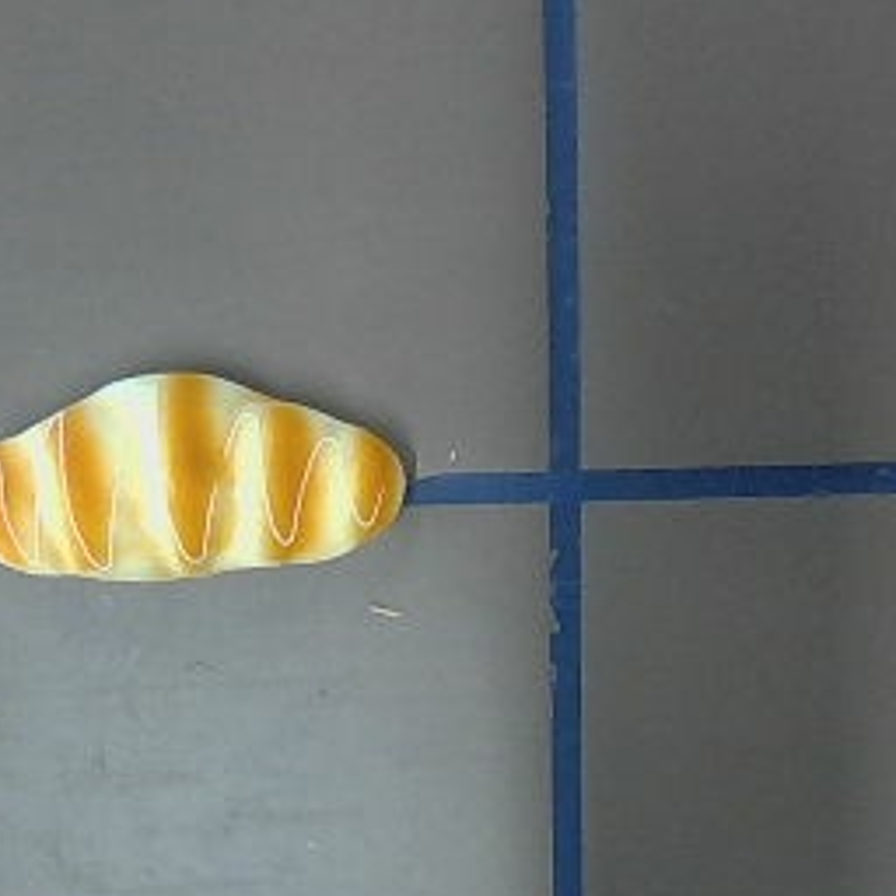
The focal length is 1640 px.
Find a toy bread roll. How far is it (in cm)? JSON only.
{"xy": [180, 481], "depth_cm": 48.7}
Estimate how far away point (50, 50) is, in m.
0.490
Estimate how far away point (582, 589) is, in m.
0.519
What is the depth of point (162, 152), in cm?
49.5
